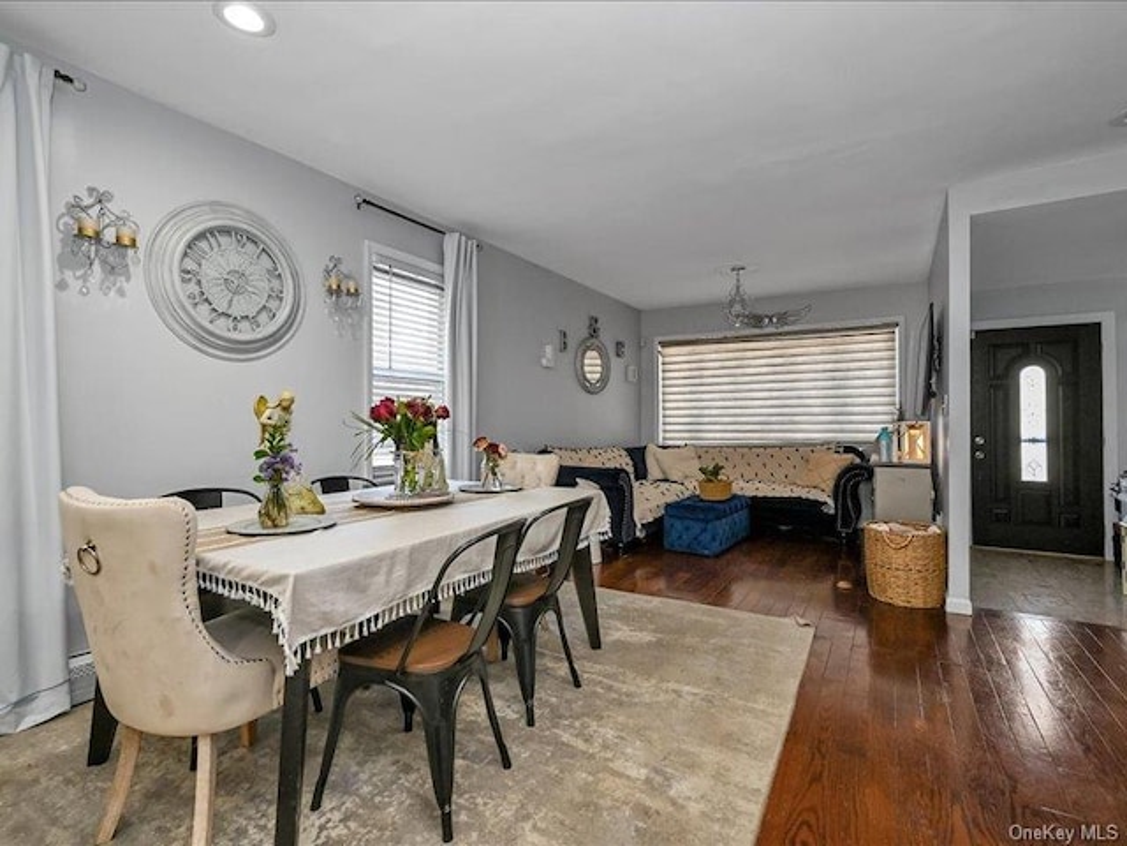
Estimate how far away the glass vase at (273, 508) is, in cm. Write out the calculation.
Opposite edges: (273, 482), (273, 529)
Real span ≈ 15.2 cm
Span in pixels = 529 - 482 = 47 px
Focal length ≈ 570 px
Depth = focal length · real span / span in pixels = 570 · 15.2 / 47 = 184.3 cm
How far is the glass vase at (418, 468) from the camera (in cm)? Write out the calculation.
Opposite edges: (394, 471), (446, 471)
Real span ≈ 22.5 cm
Span in pixels = 446 - 394 = 52 px
Depth = focal length · real span / span in pixels = 570 · 22.5 / 52 = 246.6 cm
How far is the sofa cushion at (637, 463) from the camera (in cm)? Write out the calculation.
Opposite edges: (636, 446), (640, 480)
Real span ≈ 39.1 cm
Span in pixels = √((640 - 636)² + (480 - 446)²) = 34 px
Depth = focal length · real span / span in pixels = 570 · 39.1 / 34 = 655.5 cm
